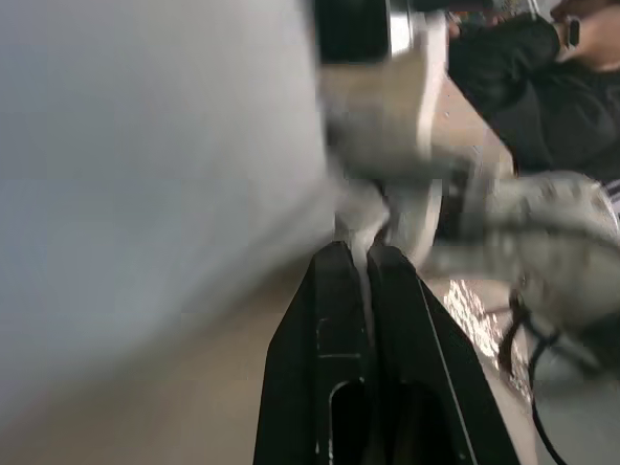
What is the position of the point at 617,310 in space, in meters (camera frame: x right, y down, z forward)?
(0.146, 0.037, 0.192)

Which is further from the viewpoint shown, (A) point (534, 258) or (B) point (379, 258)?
(A) point (534, 258)

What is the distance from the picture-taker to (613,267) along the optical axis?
0.182m

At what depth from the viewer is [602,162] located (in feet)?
2.903

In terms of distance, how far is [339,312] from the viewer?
67 millimetres

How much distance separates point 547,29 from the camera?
84.9cm

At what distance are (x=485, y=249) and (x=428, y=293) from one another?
12.5cm

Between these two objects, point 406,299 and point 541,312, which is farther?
point 541,312

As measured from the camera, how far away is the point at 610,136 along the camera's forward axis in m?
0.873

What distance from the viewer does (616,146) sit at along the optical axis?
0.878 metres

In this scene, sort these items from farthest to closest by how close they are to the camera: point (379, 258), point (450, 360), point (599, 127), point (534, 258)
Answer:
point (599, 127) > point (534, 258) > point (379, 258) > point (450, 360)

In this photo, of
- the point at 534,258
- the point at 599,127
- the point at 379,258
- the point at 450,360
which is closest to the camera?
the point at 450,360

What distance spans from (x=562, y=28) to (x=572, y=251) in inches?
35.72

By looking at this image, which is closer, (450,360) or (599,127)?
(450,360)

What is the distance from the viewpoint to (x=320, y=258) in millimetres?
83

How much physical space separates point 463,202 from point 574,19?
3.123ft

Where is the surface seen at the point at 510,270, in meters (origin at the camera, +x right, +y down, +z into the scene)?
(0.091, 0.017, 0.186)

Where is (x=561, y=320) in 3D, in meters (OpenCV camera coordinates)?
(0.125, 0.044, 0.203)

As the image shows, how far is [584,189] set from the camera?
18.8 centimetres

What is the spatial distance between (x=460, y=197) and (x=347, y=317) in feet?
0.397

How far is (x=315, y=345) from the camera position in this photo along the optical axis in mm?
62

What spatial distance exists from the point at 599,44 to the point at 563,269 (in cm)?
96.1
